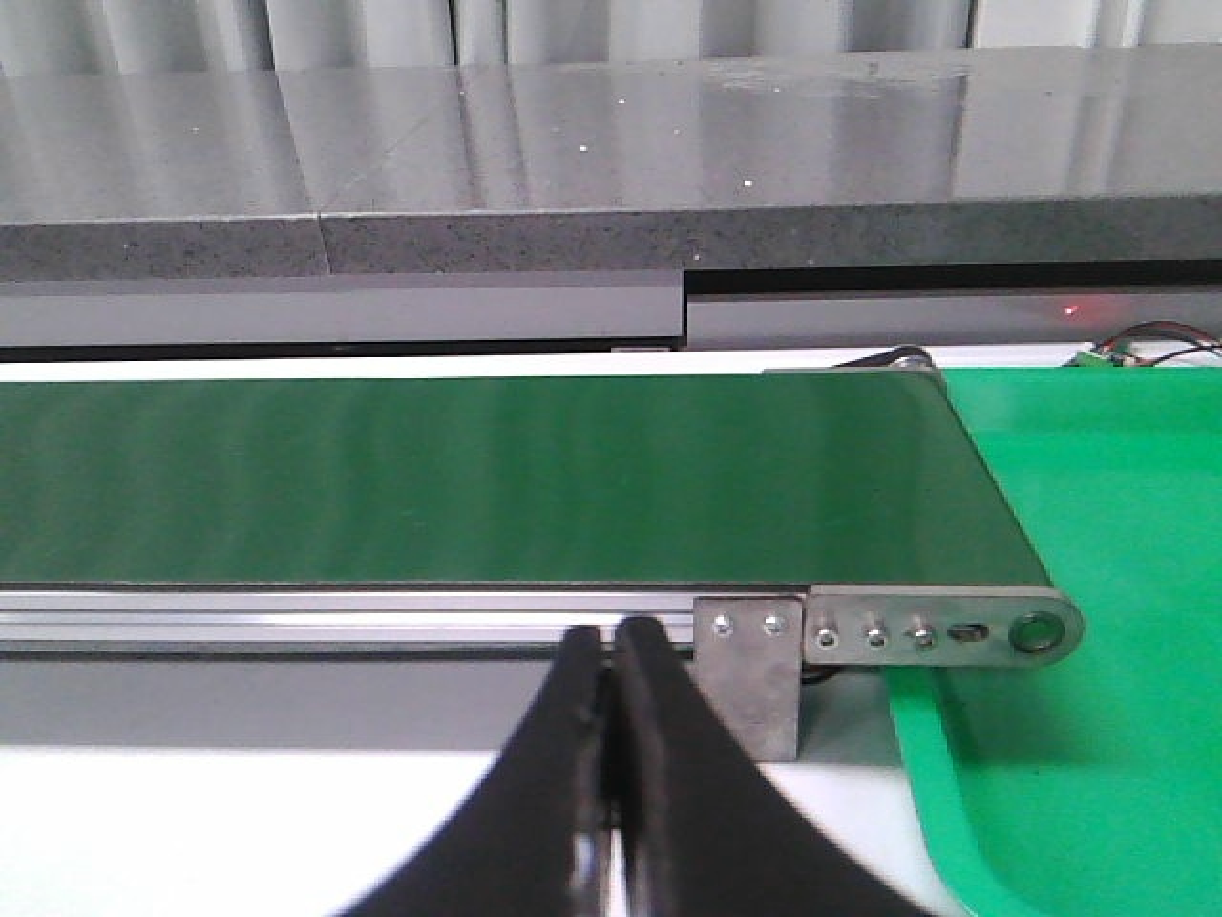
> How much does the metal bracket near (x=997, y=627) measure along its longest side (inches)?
3.2 inches
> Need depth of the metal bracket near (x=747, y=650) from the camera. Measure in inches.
11.6 inches
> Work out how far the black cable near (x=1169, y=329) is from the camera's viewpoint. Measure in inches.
22.6 inches
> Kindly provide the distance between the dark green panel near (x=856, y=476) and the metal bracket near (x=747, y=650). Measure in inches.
3.3 inches
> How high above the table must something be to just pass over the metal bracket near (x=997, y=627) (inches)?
2.8 inches
